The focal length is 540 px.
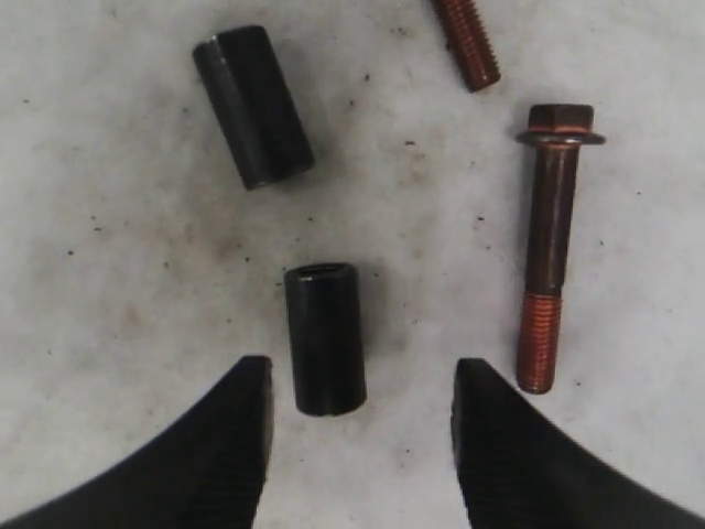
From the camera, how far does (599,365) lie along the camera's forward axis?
0.150m

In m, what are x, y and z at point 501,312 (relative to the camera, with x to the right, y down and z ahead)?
(0.039, 0.019, 0.145)

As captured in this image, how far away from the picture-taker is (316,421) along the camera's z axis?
144 mm

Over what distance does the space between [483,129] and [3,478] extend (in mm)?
149

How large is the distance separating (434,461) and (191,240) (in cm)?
8.7

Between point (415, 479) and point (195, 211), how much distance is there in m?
0.093

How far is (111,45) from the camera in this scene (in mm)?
126

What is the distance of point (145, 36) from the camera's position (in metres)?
0.127

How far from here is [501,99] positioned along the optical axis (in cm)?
13.7

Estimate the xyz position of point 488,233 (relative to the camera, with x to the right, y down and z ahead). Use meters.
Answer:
(0.035, -0.002, 0.142)

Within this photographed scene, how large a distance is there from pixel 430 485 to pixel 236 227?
0.087 m

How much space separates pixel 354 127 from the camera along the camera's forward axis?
0.134m

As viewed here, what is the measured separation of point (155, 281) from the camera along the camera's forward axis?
0.440 feet

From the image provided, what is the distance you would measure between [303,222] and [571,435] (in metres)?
0.078

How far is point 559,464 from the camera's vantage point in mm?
76

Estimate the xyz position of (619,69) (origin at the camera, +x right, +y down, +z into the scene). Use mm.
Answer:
(68, -44, 140)

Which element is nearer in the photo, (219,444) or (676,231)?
(219,444)

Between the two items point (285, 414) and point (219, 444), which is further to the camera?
point (285, 414)

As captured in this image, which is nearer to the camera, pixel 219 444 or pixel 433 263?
pixel 219 444

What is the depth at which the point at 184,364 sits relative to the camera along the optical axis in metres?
0.138

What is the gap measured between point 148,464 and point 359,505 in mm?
90
